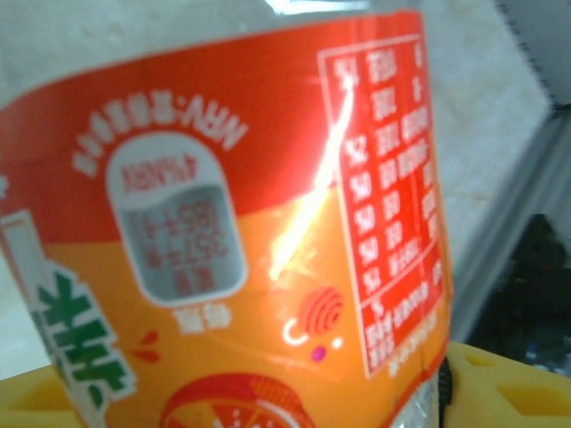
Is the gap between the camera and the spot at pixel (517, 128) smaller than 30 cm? No.
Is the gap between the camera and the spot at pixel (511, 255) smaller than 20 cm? No.
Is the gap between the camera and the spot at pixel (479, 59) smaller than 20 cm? No.
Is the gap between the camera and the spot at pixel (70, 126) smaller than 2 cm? No.
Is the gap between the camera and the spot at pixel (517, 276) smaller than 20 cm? No.
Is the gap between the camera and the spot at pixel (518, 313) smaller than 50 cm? Yes.
